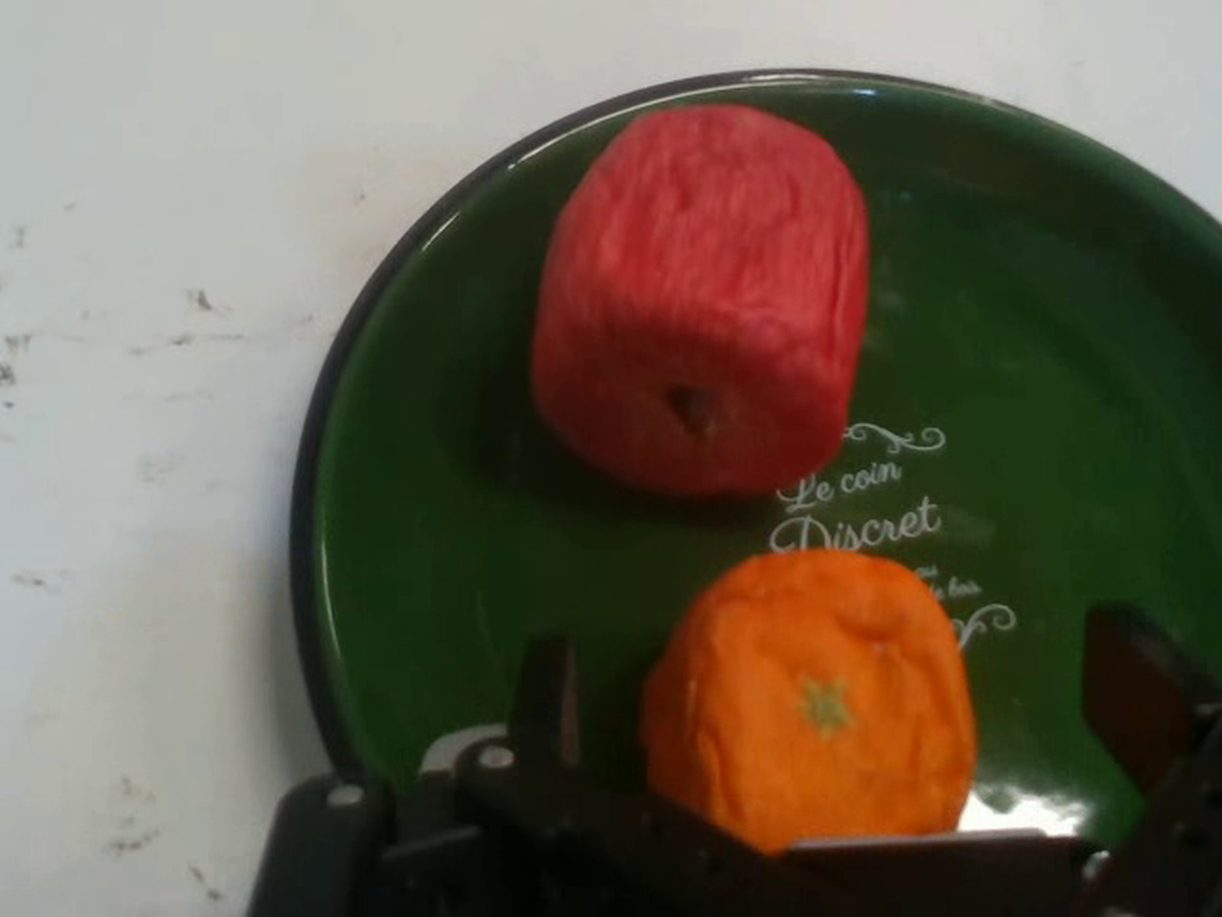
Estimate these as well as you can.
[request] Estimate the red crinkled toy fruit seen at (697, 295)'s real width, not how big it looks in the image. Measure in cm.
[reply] 6.3
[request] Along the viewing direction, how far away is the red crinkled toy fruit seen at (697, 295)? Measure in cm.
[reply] 20.6
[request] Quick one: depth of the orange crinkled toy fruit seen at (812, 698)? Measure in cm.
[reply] 18.8
